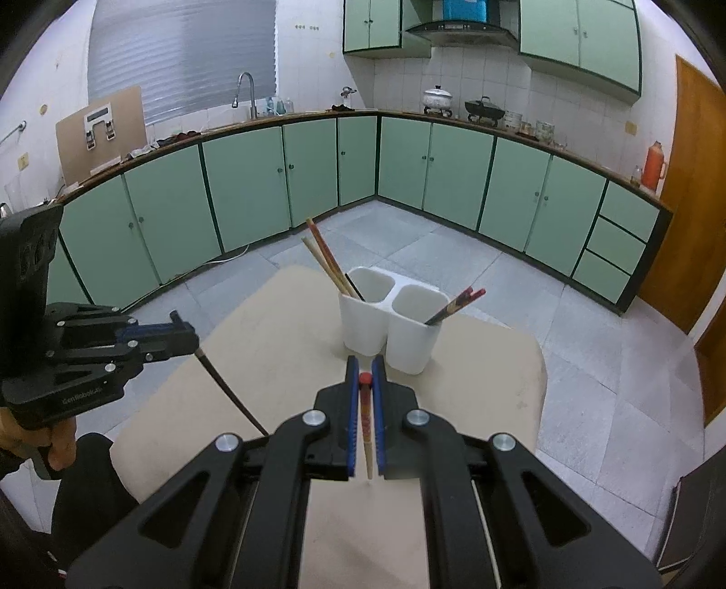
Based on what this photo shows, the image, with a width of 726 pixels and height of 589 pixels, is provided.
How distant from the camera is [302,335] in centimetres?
47.4

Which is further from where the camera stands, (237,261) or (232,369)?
(237,261)

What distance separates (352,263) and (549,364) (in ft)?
3.795

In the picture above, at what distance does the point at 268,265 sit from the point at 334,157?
2.926ft

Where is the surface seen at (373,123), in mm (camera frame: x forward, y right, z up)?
(1855, 71, 1346)

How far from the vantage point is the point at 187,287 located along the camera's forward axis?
1370 mm

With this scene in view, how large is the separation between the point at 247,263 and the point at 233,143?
710mm

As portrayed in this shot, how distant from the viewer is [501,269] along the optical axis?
156.0 centimetres

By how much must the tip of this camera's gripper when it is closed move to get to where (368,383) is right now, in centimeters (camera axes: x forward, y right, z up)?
(-1.8, 0.1, 0.1)

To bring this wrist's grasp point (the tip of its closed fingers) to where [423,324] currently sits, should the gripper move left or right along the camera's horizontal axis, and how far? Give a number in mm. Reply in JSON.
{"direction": "right", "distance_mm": 71}

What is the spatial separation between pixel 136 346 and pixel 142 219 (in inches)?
55.48

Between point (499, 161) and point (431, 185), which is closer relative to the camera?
point (499, 161)

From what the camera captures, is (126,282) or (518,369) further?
(126,282)

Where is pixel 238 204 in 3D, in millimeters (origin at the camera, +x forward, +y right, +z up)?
(1429, -727, 536)

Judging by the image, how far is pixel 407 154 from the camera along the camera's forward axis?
187.9cm

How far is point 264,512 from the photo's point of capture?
1.64 inches

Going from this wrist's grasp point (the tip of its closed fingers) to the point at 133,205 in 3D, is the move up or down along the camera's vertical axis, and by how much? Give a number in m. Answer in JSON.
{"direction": "up", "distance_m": 0.492}

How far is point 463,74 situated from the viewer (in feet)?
5.314

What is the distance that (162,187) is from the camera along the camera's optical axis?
41.21 inches

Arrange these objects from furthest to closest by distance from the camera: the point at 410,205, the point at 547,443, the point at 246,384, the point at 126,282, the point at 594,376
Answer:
the point at 410,205
the point at 126,282
the point at 594,376
the point at 547,443
the point at 246,384

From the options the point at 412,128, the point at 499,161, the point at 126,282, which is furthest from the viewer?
the point at 412,128

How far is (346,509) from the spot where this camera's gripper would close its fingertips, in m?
0.257

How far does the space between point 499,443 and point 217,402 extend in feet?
1.367

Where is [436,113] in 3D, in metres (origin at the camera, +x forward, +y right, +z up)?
(1.736, 0.546, 1.401)

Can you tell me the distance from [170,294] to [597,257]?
2.526m

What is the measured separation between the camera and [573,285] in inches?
56.23

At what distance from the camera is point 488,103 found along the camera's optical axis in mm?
1413
